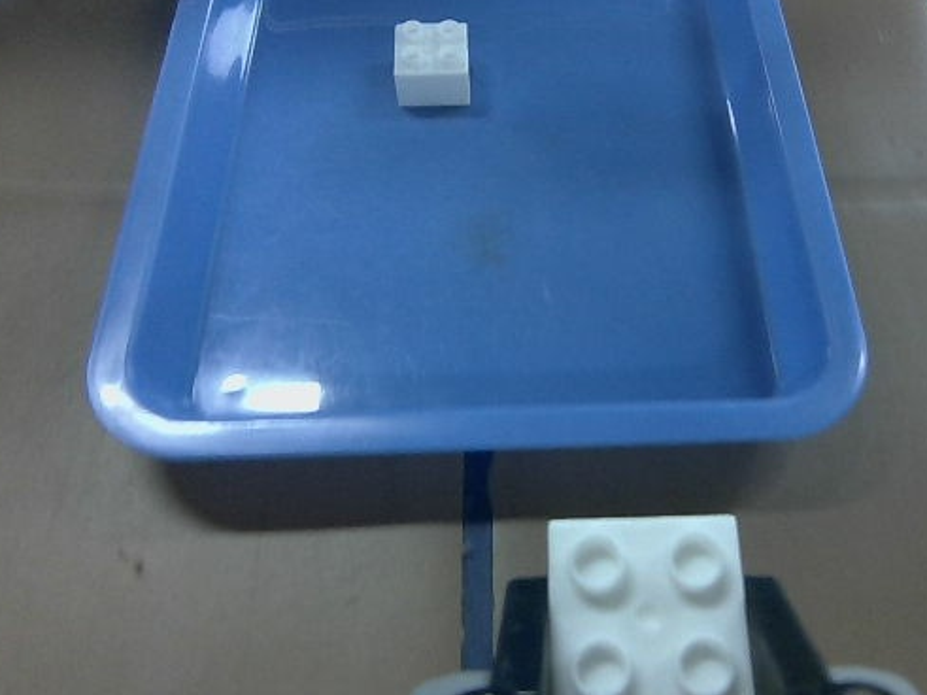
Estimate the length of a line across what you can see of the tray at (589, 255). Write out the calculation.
Real size ≈ 26.1 cm
Edges: (141, 163), (813, 143)
Size in the image = √((813 − 141)² + (163 − 143)²) = 672 px
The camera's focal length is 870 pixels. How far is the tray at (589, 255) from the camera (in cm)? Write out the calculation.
Depth = focal length × real size ÷ size in the image = 870 × 26.1 ÷ 672 = 33.8 cm
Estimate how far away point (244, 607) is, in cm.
27.9
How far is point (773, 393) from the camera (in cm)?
32.8
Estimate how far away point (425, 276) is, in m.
0.35
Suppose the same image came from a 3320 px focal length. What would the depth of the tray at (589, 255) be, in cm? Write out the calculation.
Depth = focal length × real size ÷ size in the image = 3320 × 26.1 ÷ 672 = 128.9 cm
